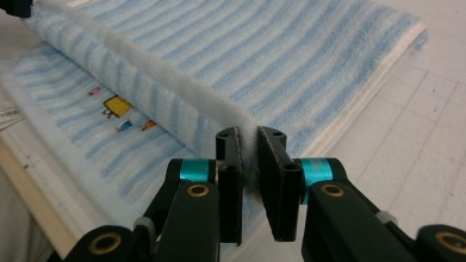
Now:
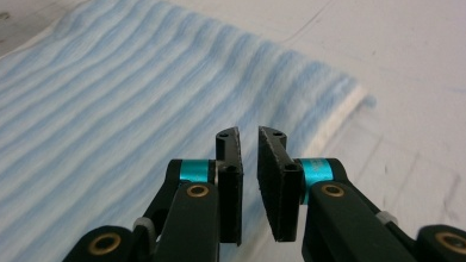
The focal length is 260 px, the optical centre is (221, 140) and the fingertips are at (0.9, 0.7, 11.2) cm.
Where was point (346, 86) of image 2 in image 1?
[403, 29]
